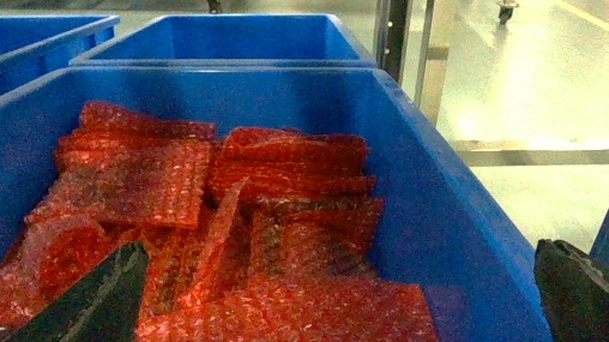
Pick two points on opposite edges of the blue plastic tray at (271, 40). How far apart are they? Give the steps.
Actual size ≈ 33.5 cm
Edges: (113, 40), (357, 40)
Size in the image = 357 - 113 = 244 px
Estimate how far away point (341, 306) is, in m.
0.260
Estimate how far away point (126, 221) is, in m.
0.356
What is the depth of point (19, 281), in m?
0.284
